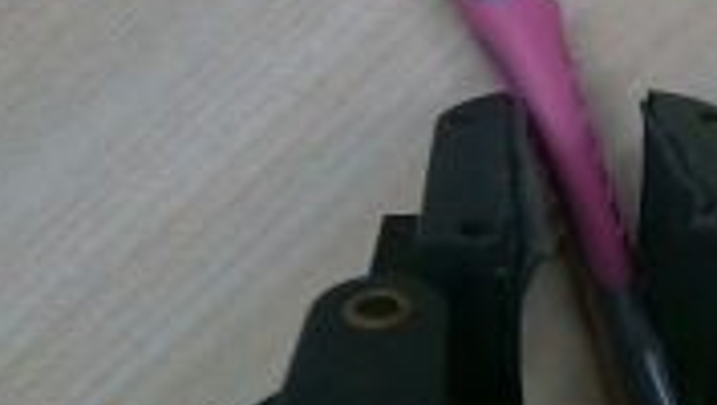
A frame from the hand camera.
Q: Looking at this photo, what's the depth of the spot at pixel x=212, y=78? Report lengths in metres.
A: 0.122
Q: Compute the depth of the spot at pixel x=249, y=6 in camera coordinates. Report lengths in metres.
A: 0.121
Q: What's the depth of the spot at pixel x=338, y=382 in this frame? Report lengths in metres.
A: 0.063
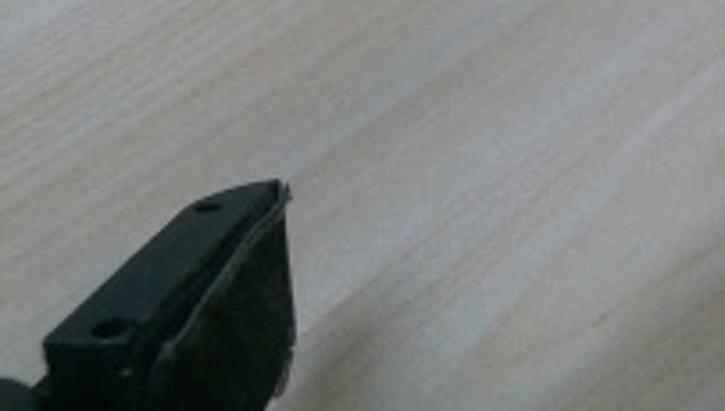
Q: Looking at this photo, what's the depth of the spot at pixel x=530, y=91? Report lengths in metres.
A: 0.132
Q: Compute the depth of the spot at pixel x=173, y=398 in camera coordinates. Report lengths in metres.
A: 0.071
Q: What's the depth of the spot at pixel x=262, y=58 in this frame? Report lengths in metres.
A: 0.143
